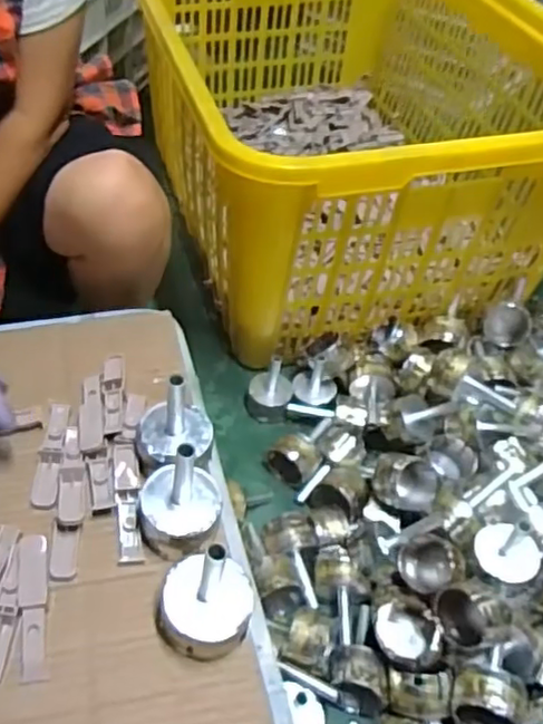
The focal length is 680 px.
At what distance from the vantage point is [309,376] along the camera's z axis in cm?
101.1

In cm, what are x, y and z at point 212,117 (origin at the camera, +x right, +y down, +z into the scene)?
(-7.2, -28.9, 79.4)

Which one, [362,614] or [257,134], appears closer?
[362,614]

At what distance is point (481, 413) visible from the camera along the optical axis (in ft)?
3.02

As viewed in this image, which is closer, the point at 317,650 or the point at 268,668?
the point at 268,668

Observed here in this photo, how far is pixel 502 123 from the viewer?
1194 millimetres

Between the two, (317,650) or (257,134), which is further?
(257,134)

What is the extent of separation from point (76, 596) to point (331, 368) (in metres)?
0.55

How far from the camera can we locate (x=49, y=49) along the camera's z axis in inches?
25.82

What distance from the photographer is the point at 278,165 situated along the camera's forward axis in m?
0.74

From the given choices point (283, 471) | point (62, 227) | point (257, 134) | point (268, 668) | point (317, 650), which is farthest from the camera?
point (257, 134)

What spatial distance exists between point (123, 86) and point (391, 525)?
652 millimetres

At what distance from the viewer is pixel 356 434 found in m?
0.95

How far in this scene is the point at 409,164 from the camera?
0.78 m

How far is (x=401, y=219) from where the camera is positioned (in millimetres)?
863

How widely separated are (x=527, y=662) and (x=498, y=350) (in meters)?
0.42

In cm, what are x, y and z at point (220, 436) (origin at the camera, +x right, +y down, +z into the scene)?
(-7.6, 10.5, 97.0)

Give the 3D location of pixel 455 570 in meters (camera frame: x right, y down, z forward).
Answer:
(0.188, 0.218, 0.762)

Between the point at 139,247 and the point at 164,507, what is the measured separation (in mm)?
290

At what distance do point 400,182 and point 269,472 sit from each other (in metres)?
0.41

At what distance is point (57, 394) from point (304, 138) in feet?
3.19

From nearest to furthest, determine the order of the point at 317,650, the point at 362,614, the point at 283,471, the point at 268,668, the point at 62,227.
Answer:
the point at 268,668, the point at 62,227, the point at 317,650, the point at 362,614, the point at 283,471

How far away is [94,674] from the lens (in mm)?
467
